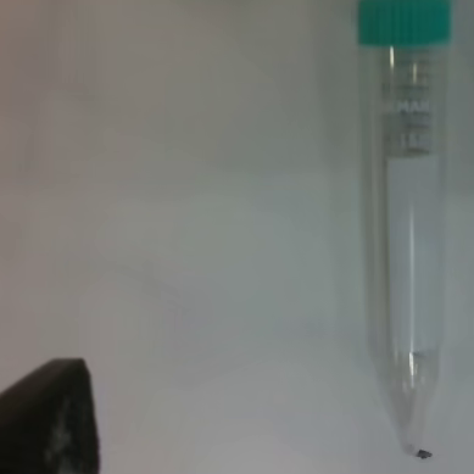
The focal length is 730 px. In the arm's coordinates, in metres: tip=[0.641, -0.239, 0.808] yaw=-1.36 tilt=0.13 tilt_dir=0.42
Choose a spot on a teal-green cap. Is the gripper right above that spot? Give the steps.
Teal-green cap: pixel (403, 20)
Going straight down, the gripper lands at: (372, 256)
Offset right in the image ≈ 0.007 m
Offset up in the image ≈ 0.062 m
Image right, in the arm's axes = (cos(yaw), sin(yaw)) = (cos(-1.36), sin(-1.36)) = (0.209, -0.978)
Image up, in the arm's axes = (-sin(yaw), cos(yaw)) = (0.978, 0.209)
Move = offset right · image right + offset up · image up = 0.007 · (0.209, -0.978) + 0.062 · (0.978, 0.209) = (0.062, 0.006) m
Target = tip + move = (0.641, -0.239) + (0.062, 0.006) = (0.703, -0.233) m
Distance to move = √(0.062² + 0.006²) = 0.062 m
Lined up (within 0.02 m)? 0.062 ≥ 0.02, so no
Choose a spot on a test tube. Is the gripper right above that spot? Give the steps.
Test tube: pixel (406, 232)
Going straight down, the gripper lands at: (372, 256)
Offset right in the image ≈ 0.010 m
Offset up in the image ≈ 0.007 m
Image right, in the arm's axes = (cos(yaw), sin(yaw)) = (cos(-1.36), sin(-1.36)) = (0.209, -0.978)
Image up, in the arm's axes = (-sin(yaw), cos(yaw)) = (0.978, 0.209)
Move = offset right · image right + offset up · image up = 0.010 · (0.209, -0.978) + 0.007 · (0.978, 0.209) = (0.009, -0.008) m
Target = tip + move = (0.641, -0.239) + (0.009, -0.008) = (0.650, -0.247) m
Distance to move = √(0.009² + (-0.008)²) = 0.012 m
Lined up (within 0.02 m)? 0.012 < 0.02, so yes
